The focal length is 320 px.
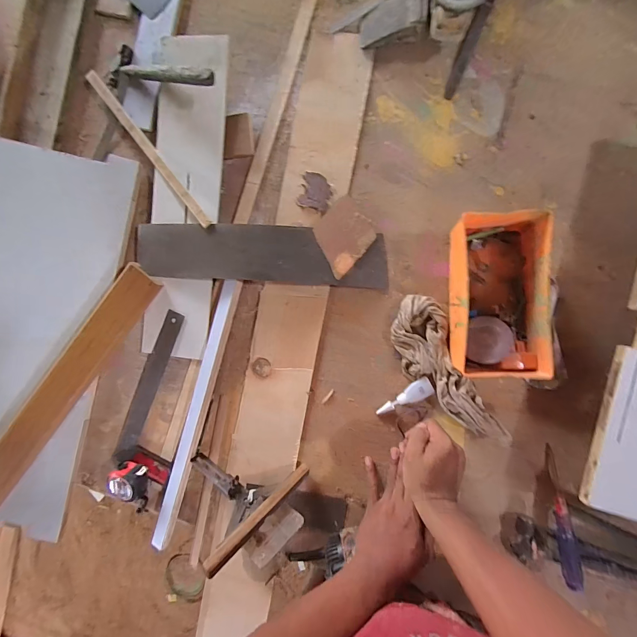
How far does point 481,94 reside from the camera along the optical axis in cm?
54.3

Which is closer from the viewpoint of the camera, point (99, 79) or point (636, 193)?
point (636, 193)

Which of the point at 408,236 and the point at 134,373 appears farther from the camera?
the point at 134,373

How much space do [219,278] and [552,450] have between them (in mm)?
633

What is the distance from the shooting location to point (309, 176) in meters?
0.577

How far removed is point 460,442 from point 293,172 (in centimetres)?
55.0

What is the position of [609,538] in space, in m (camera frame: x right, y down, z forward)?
(0.454, 0.343, 0.500)

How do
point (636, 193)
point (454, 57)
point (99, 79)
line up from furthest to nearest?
point (99, 79) > point (454, 57) > point (636, 193)

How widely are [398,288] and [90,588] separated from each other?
73.80 inches

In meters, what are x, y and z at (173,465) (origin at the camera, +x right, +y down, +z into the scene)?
(-0.261, 0.265, 0.582)

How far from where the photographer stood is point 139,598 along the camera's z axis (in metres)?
1.359

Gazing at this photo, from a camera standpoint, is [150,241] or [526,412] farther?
[150,241]

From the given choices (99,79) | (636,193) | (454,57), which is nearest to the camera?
(636,193)

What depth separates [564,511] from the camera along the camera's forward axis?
0.495 meters

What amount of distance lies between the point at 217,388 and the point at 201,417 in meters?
0.058

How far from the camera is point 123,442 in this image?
61.5 cm

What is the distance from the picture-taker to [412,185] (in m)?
0.557

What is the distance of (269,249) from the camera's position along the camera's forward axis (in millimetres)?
565

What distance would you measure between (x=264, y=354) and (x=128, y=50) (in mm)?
621

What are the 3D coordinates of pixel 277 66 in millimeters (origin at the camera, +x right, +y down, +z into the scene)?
(-76, -462, 596)

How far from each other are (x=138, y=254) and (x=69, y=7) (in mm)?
491

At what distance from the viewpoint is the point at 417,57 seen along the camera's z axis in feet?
1.817

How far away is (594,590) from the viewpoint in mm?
513
